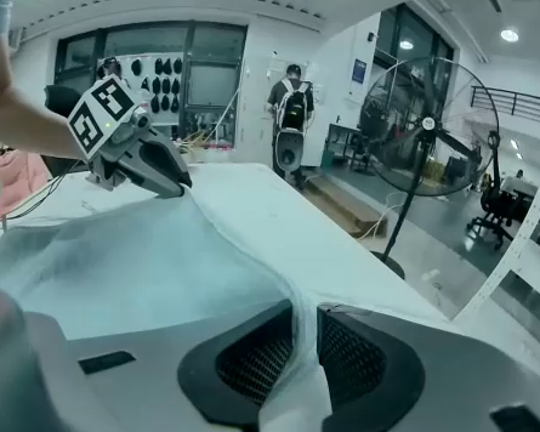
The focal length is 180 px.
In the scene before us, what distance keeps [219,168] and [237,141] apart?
2.316 meters

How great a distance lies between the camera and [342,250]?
0.228 m

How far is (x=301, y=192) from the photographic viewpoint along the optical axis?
7.606ft

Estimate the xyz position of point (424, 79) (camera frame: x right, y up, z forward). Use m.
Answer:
(0.762, 0.725, 0.603)

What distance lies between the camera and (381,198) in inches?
73.31

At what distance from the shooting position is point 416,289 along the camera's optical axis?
1006 mm

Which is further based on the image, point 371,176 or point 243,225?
point 371,176

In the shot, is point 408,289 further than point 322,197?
No

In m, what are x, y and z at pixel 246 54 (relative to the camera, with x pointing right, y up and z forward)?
(-0.465, 2.506, 2.343)

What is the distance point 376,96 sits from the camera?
2.777ft

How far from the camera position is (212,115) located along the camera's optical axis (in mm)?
2924

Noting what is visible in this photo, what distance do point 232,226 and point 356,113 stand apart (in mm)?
3844

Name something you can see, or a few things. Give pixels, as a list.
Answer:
- cloth [121, 262]

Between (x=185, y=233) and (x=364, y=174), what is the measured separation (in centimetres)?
336.0

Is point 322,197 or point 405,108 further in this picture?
point 322,197

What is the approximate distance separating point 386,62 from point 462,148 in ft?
13.261

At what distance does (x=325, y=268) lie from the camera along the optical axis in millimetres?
197

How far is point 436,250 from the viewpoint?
1064 mm
